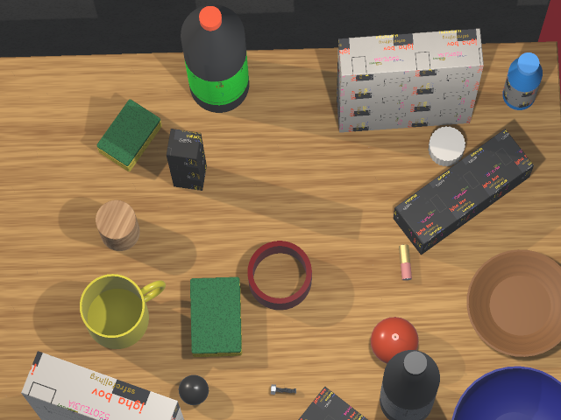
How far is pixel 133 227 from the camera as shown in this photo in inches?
129.46

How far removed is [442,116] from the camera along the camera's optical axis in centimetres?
335.4

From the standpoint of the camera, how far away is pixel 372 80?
3157mm

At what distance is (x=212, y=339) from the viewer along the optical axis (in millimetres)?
3294

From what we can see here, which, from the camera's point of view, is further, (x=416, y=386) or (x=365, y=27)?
(x=365, y=27)

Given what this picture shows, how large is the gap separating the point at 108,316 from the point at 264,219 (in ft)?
0.870

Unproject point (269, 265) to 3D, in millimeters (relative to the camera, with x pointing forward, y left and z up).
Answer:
(3352, 16, -80)

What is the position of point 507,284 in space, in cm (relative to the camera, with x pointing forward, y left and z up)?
(333.6, -32.6, -10.7)

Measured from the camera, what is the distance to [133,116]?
3369 mm

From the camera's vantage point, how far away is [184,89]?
341.7 centimetres

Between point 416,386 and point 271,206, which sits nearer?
point 416,386

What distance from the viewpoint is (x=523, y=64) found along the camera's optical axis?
3257mm

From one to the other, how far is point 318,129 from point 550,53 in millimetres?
359

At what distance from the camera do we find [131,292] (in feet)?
10.961

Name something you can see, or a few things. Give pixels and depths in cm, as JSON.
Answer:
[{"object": "bottle", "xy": [216, 58], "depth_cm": 317.2}, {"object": "battery", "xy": [405, 262], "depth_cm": 333.5}]

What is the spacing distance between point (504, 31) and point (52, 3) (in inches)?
28.85

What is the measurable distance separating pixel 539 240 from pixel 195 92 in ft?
1.772

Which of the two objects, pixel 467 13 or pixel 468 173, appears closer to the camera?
pixel 468 173
